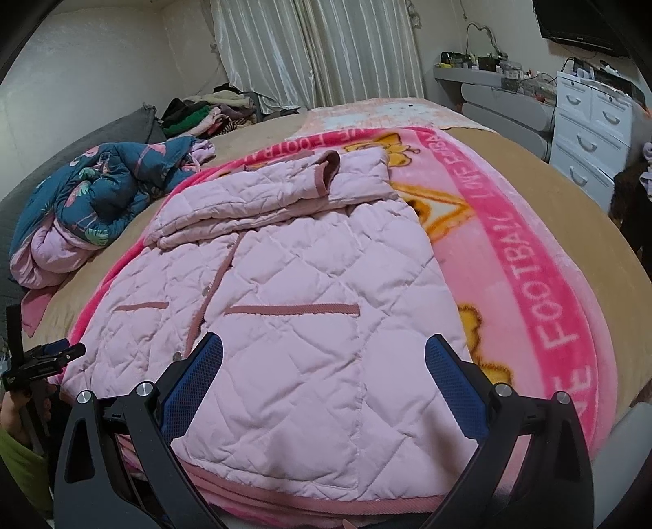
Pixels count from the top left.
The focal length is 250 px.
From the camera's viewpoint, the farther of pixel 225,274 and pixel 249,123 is pixel 249,123.
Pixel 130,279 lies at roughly thirty-seven centimetres from the camera.
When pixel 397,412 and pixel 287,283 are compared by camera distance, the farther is pixel 287,283.
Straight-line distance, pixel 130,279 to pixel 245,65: two hundred eighty-two centimetres.
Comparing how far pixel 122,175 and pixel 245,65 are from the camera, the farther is pixel 245,65.
